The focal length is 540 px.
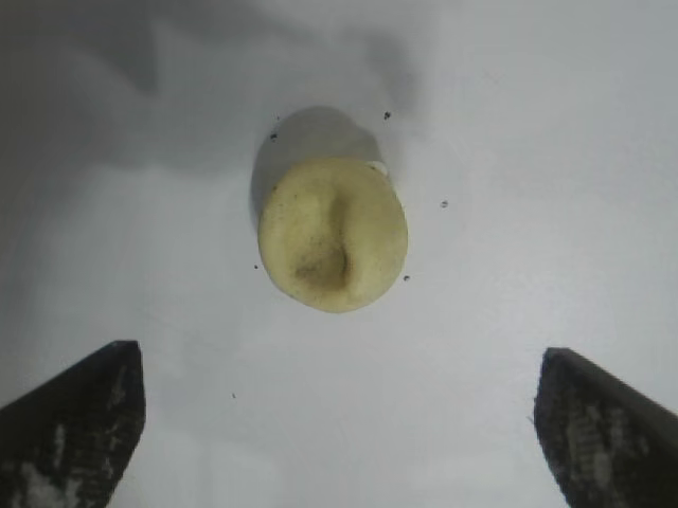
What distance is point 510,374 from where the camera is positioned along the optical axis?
0.232m

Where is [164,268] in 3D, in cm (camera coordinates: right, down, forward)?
(-7.6, 1.1, 23.2)

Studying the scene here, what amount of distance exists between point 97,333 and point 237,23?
5.69 inches

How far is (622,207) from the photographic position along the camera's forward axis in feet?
0.703

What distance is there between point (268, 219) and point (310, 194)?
0.019 m

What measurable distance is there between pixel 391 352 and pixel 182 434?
0.336ft

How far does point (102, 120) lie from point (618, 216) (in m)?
0.208

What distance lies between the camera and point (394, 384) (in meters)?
0.237

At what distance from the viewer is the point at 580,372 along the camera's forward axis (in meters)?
0.106

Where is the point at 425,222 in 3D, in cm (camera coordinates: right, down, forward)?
(3.4, -0.8, 22.0)

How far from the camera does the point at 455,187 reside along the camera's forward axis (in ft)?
0.707

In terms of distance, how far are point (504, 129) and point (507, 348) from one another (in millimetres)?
91

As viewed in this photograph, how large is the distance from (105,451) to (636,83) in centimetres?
20.9

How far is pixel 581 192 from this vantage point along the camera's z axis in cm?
21.4

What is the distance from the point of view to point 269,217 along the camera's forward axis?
19.4 centimetres

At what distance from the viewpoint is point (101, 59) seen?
21.5 cm

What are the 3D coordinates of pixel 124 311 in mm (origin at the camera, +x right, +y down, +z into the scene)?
(-95, 30, 238)

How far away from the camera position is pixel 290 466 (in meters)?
0.248
